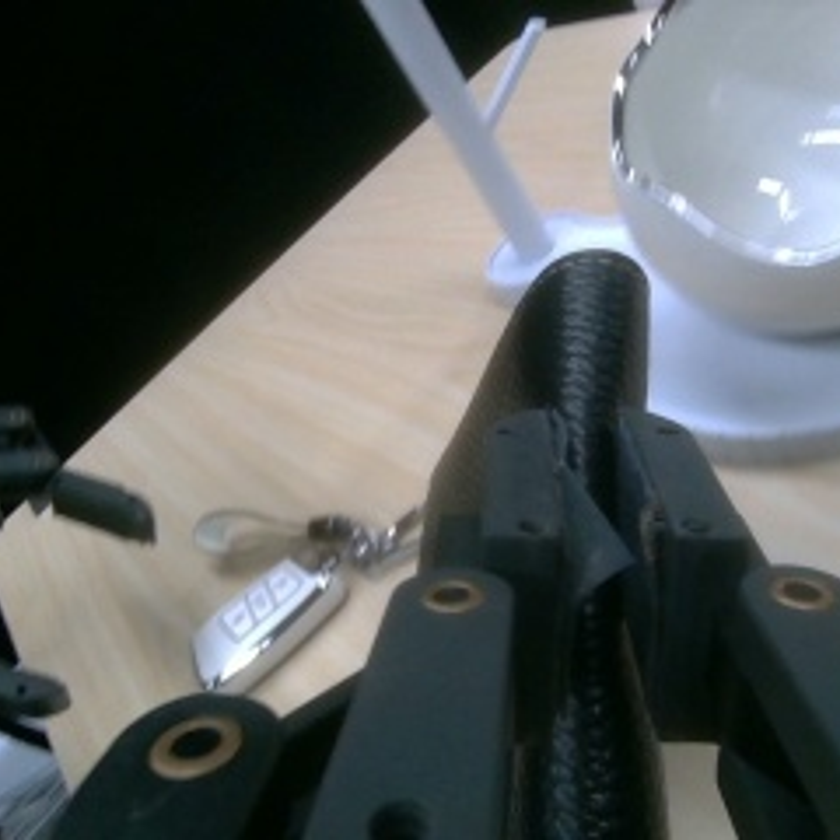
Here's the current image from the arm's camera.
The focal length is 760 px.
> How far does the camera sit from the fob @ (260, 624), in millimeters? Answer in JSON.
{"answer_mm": 296}
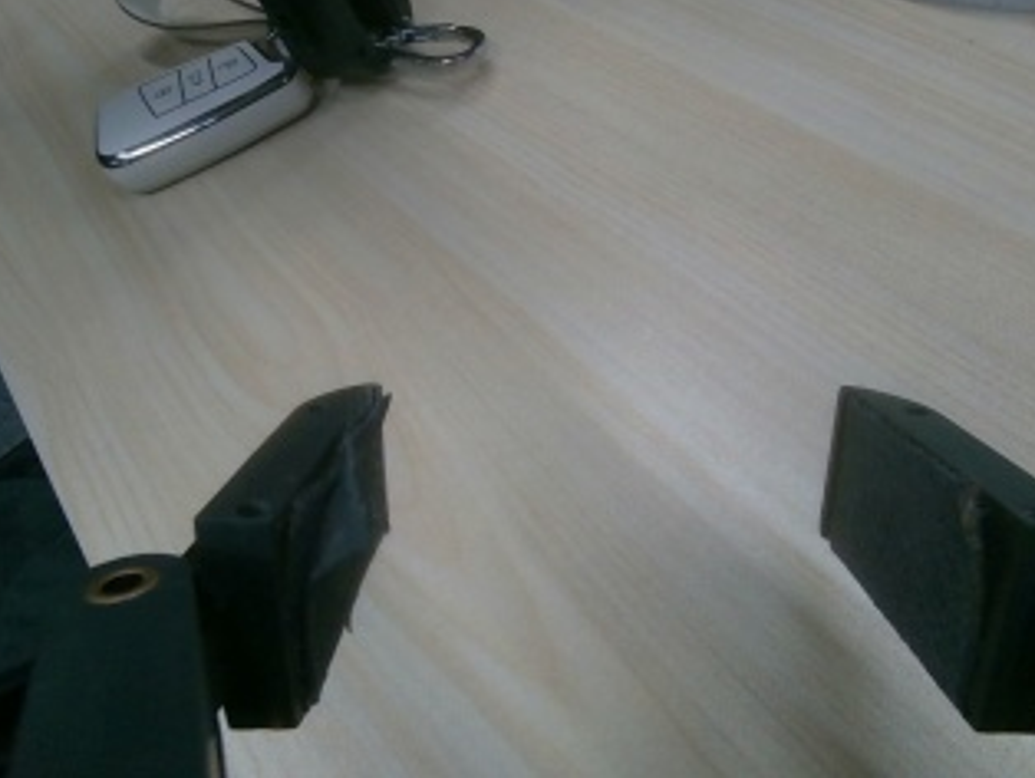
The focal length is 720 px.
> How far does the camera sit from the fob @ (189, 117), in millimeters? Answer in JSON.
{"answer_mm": 209}
